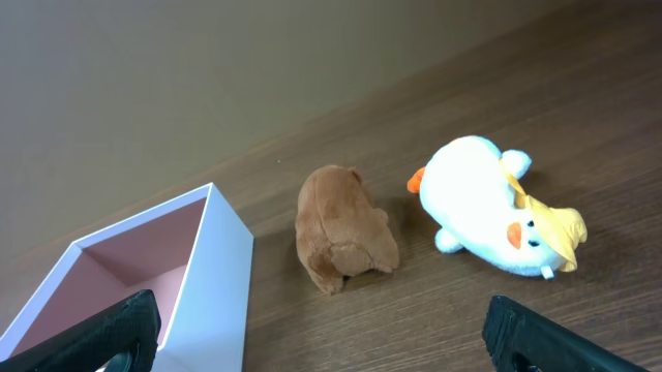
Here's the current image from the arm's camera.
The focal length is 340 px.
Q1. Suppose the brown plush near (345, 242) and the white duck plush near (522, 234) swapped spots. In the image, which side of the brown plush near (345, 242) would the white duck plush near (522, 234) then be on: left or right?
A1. Left.

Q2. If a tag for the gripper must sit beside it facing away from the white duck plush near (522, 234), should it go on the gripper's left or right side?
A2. Left.

